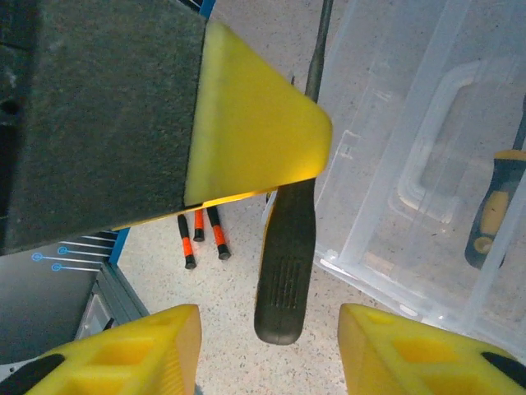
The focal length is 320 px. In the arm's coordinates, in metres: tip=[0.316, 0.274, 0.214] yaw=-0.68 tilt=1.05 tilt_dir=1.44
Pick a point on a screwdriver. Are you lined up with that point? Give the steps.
Screwdriver: at (508, 162)
Going straight down, the gripper lands at: (269, 320)
Gap right in the image ~ 0.060 m
Gap up in the image ~ 0.073 m
Image right, in the arm's axes = (cos(yaw), sin(yaw)) = (cos(-0.68), sin(-0.68)) = (0.778, -0.629)
Image up, in the arm's axes = (-sin(yaw), cos(yaw)) = (0.629, 0.778)
Move = gap right * image right + gap up * image up = 0.060 * (0.778, -0.629) + 0.073 * (0.629, 0.778) = (0.093, 0.019) m
Goal = tip + move = (0.316, 0.274) + (0.093, 0.019) = (0.409, 0.293) m
Length of the move = sqrt(0.093**2 + 0.019**2) = 0.095 m
Lined up (within 0.02 m)? 0.095 >= 0.02, so no
